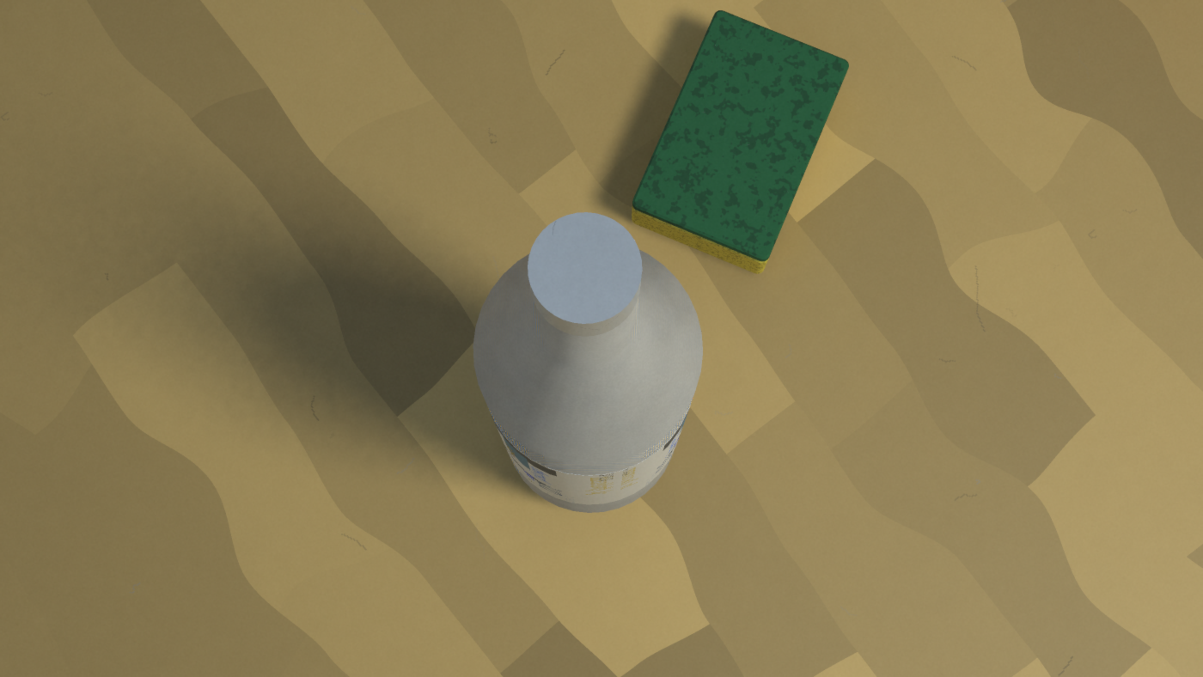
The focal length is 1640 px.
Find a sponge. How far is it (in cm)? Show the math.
Location: (738, 141)
Endpoints: (692, 248), (782, 35)
Apparent span = √((782 − 692)² + (248 − 35)²) = 231 px
True span ≈ 10.3 cm
Depth = focal length × true span ÷ apparent span = 1640 × 10.3 ÷ 231 = 73.1 cm
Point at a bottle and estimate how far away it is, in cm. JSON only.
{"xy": [589, 363], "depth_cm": 48.1}
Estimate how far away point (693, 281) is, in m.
0.738
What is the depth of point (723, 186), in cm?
71.5
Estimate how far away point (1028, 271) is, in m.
0.739
